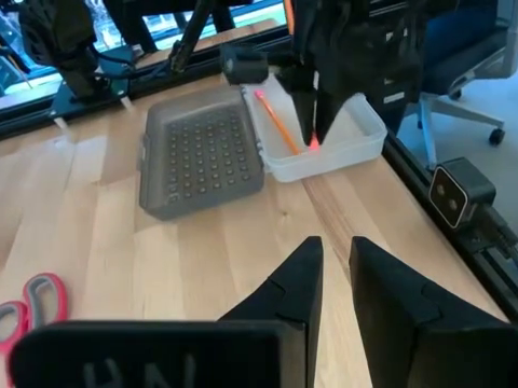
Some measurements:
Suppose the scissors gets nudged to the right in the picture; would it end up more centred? Yes
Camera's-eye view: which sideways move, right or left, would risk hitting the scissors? Left
